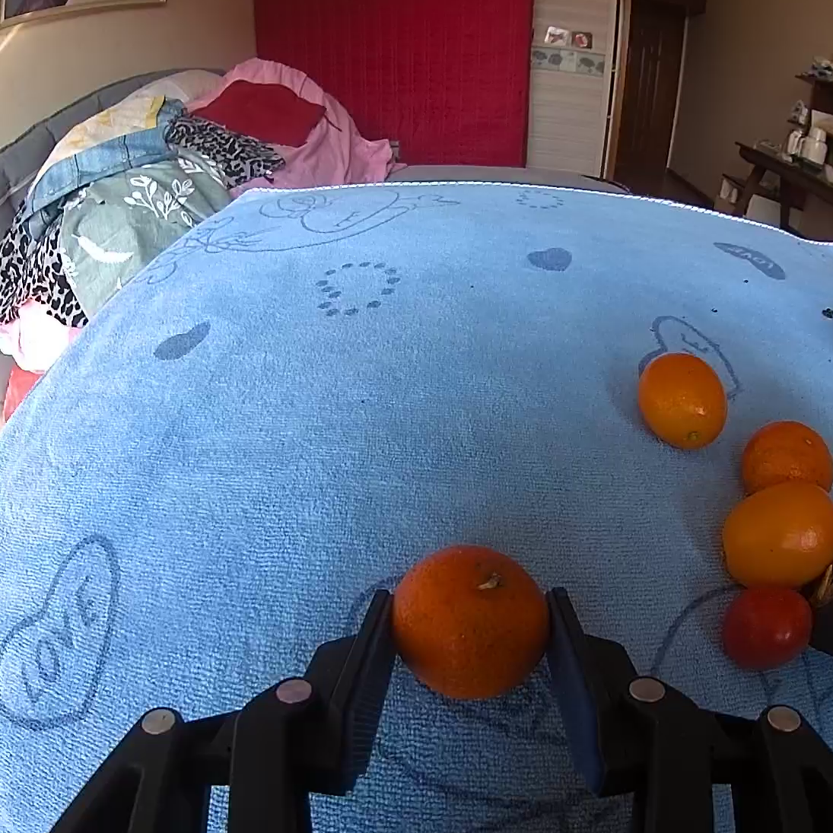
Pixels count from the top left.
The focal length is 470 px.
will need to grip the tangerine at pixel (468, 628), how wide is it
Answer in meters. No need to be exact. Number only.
0.04
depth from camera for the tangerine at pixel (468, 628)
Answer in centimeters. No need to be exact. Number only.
10
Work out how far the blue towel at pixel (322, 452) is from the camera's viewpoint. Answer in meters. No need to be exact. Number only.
0.17
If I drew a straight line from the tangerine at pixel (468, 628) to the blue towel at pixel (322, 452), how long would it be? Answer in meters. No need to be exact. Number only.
0.10
